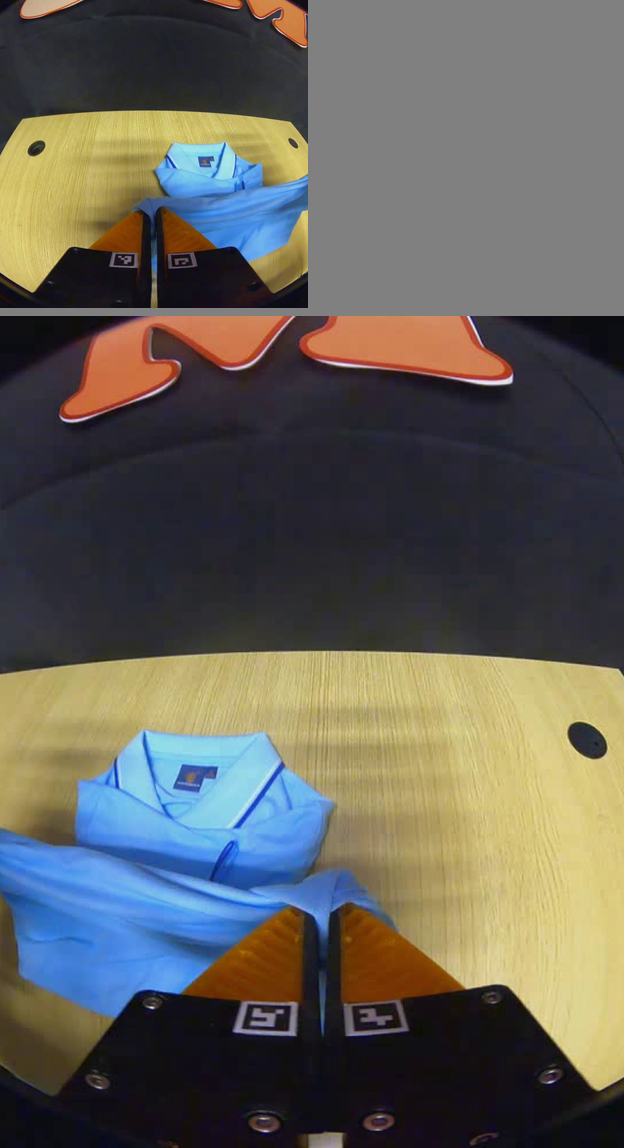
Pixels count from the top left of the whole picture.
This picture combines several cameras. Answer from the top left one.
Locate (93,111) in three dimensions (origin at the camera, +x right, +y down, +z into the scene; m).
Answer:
(-0.188, -0.147, 0.433)

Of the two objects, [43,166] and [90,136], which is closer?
[43,166]

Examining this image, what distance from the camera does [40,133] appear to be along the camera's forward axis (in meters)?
0.393

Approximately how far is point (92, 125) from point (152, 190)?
28.2 centimetres

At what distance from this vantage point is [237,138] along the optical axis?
16.01 inches

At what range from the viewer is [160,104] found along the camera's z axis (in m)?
0.434

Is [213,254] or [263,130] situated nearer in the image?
[213,254]

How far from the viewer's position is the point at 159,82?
366 mm

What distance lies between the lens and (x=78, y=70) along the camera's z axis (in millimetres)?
304

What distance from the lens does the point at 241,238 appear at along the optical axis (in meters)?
0.179

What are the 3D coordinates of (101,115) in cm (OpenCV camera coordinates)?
(-16.6, -13.6, 45.1)

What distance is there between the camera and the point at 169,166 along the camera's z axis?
0.329 meters

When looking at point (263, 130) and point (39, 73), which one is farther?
point (263, 130)

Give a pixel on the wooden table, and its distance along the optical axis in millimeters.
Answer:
(62, 190), 280 millimeters

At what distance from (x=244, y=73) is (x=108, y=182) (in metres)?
0.481

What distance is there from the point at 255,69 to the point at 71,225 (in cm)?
62.2

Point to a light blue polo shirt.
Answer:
[230, 205]

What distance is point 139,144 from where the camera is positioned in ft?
1.241

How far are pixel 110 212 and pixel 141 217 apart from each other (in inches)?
6.50
